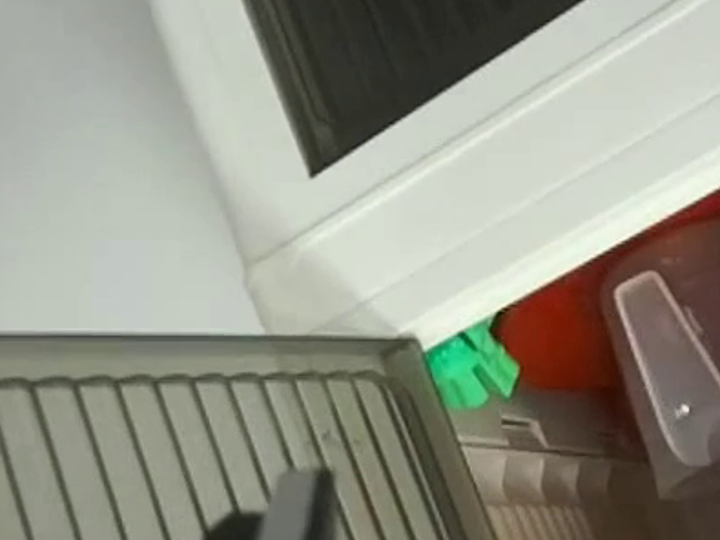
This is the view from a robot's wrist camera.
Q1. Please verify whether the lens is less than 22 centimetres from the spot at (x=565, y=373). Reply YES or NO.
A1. NO

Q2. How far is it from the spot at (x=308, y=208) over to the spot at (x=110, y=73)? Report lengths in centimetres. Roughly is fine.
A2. 47 centimetres

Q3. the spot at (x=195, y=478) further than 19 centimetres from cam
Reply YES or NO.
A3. YES

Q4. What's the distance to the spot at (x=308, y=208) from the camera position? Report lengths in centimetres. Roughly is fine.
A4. 42 centimetres

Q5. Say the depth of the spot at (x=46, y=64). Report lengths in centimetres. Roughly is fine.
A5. 89 centimetres

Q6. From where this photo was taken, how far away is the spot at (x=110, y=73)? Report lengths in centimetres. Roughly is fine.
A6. 86 centimetres

